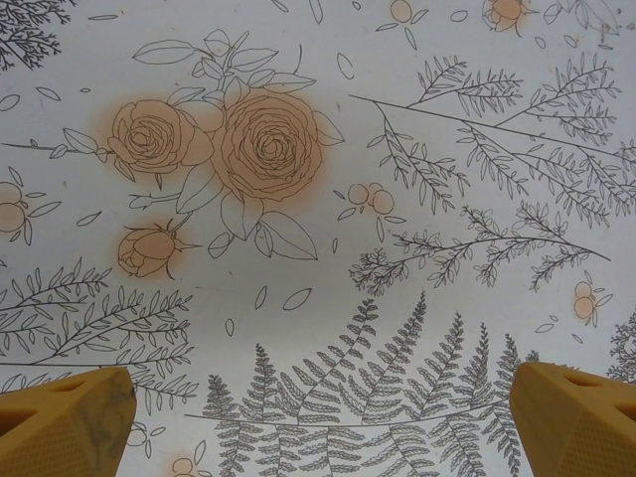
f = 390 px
Along the tool axis, the paper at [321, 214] sits beyond the tool tip by 69 millimetres.
Judging by the wrist camera, the tool tip reaches alignment with the paper by moving up.
